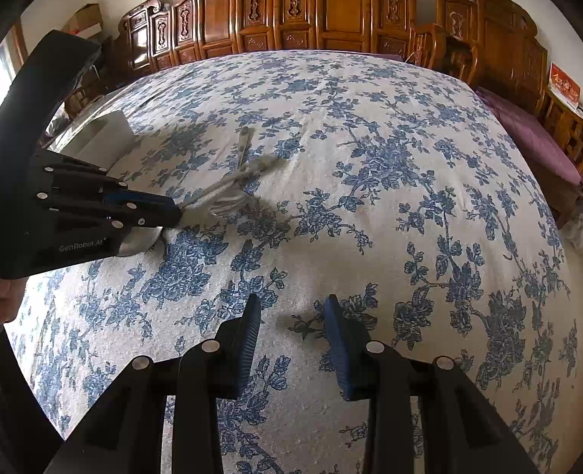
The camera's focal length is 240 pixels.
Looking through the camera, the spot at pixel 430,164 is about 0.191 metres away.
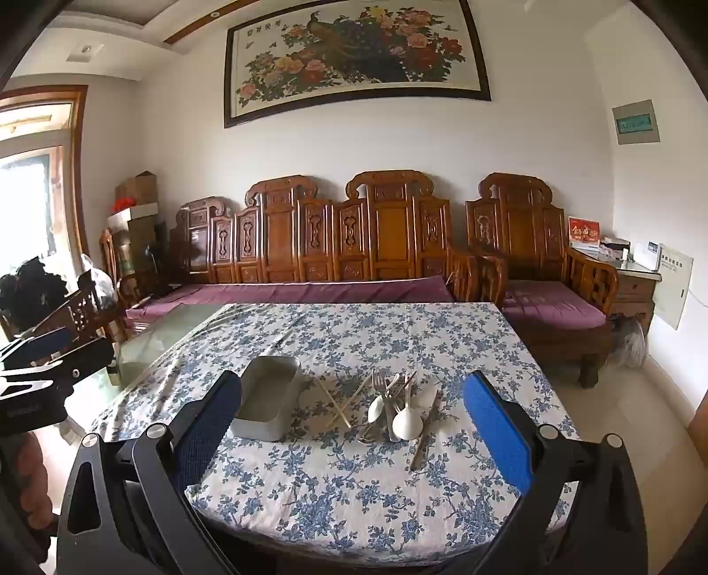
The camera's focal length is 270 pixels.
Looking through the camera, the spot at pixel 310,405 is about 0.525 metres away.
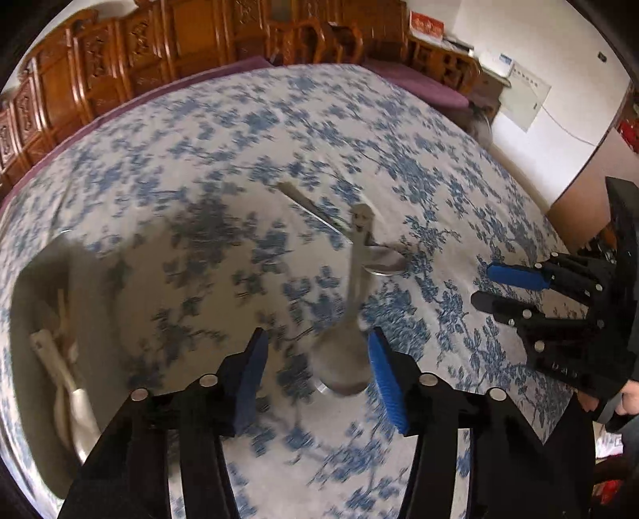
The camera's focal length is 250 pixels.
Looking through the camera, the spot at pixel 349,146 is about 0.269 metres away.
